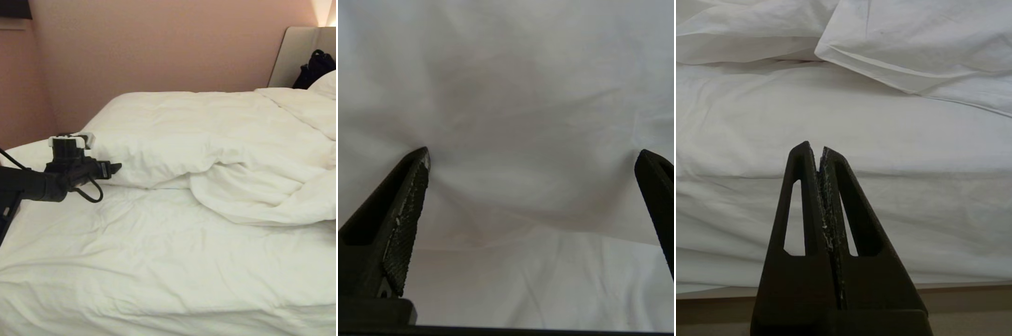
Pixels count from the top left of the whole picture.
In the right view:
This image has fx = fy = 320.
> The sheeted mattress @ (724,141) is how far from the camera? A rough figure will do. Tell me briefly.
Estimated at 36 centimeters.
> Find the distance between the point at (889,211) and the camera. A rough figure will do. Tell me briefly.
40 centimeters.
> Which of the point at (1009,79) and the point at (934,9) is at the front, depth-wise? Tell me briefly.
The point at (934,9) is nearer the lens.
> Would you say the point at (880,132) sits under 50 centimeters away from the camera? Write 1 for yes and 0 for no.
1
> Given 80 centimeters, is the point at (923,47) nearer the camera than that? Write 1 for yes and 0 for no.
1
